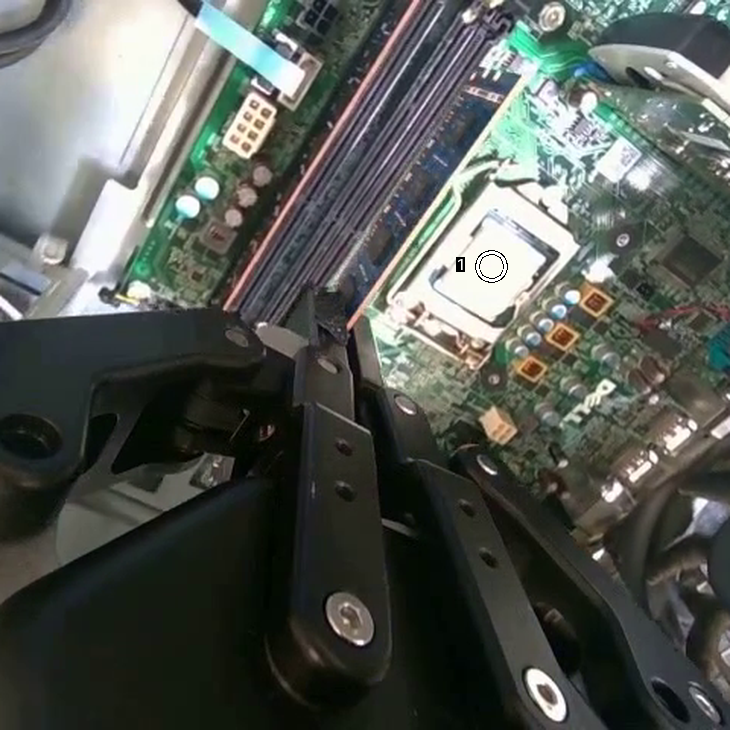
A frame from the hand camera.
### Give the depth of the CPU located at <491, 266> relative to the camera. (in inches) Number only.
9.1

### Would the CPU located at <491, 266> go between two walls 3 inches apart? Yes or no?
yes

